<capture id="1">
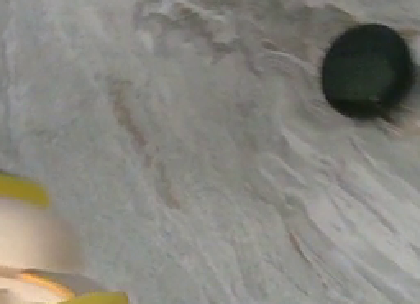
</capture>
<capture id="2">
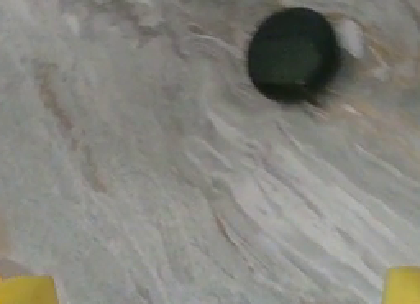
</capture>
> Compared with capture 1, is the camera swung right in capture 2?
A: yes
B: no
A: yes
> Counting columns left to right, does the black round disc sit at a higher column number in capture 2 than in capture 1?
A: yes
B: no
B: no
